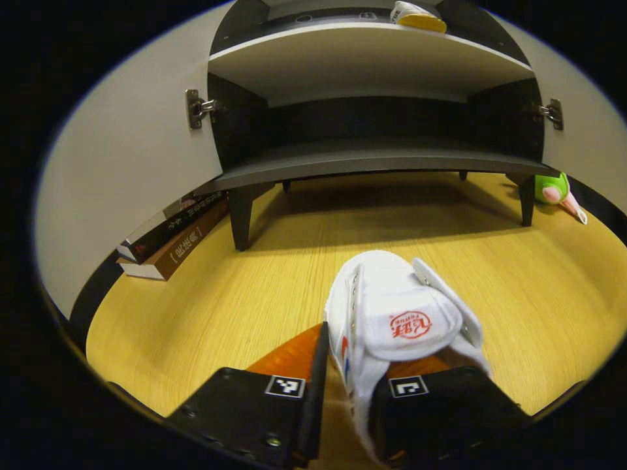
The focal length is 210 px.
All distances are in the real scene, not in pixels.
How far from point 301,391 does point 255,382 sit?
0.066 ft

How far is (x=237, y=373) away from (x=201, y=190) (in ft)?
0.834

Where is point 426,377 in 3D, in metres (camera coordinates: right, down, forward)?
(0.043, 0.070, 0.059)

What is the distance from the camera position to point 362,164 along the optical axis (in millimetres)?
199

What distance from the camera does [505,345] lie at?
0.094 metres

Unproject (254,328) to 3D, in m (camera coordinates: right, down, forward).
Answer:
(-0.062, 0.102, 0.182)

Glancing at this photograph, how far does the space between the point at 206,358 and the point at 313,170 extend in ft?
0.812

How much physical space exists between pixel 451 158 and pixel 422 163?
0.036 meters

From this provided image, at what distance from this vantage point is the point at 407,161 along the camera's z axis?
0.615ft

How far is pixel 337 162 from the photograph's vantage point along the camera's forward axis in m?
0.203

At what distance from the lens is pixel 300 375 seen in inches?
3.12

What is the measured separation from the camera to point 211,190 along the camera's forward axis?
24.8cm

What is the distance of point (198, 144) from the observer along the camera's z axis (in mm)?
214

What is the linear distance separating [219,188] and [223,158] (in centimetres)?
6.8

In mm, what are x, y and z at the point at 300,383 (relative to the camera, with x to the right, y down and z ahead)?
(-10, 70, 67)

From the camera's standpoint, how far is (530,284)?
0.427 feet

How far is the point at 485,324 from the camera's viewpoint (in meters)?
0.121
